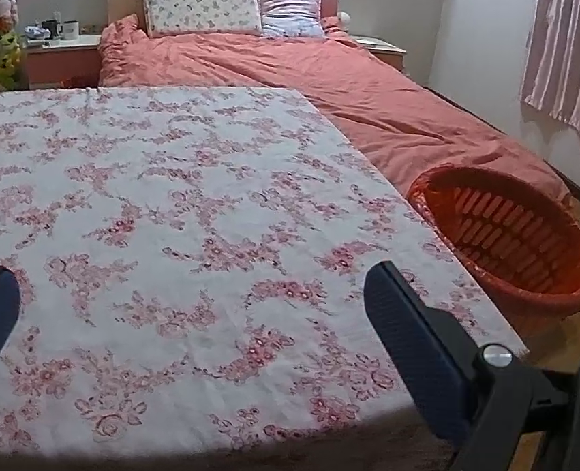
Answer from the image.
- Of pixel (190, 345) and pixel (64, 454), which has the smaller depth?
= pixel (64, 454)
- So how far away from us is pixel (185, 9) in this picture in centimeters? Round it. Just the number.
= 200
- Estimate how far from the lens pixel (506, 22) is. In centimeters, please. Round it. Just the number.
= 251
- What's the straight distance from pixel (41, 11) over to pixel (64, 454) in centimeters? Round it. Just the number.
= 257
